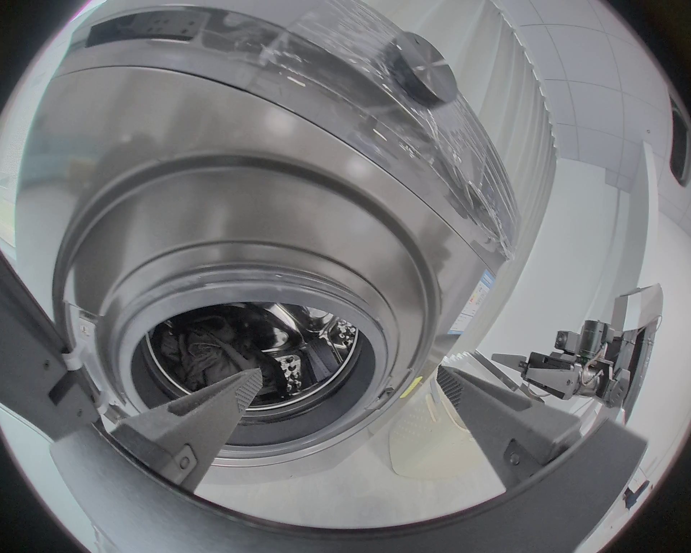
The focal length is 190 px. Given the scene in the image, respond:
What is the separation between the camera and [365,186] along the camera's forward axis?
0.111 metres

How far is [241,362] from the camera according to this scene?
1.005 ft

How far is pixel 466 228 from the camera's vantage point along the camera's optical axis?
165 mm

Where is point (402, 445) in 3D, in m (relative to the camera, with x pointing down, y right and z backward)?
(0.617, 0.213, -0.519)

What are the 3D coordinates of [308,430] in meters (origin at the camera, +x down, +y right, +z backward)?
(0.262, -0.060, -0.259)

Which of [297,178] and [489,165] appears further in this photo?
[489,165]

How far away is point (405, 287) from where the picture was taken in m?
0.173

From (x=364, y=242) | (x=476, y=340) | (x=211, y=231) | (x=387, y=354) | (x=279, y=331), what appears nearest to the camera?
(x=211, y=231)

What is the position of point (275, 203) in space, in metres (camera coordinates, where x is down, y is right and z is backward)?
(-0.042, -0.040, -0.100)

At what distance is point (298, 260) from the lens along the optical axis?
124mm

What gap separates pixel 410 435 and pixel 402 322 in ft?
2.053

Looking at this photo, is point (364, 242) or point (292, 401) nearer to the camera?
point (364, 242)

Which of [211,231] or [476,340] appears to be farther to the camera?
[476,340]

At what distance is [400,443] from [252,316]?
69.1 centimetres

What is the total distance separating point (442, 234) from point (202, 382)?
0.413 metres

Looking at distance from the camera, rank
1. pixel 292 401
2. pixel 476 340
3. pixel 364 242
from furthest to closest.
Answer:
pixel 476 340 > pixel 292 401 > pixel 364 242

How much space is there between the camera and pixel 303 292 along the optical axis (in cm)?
13.2

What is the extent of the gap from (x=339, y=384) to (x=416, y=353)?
14.6cm

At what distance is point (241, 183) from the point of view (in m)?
0.087

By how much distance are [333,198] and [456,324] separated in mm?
257

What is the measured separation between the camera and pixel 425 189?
0.126 metres

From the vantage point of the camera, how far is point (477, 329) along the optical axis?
1588 mm

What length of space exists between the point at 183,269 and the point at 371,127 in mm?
144
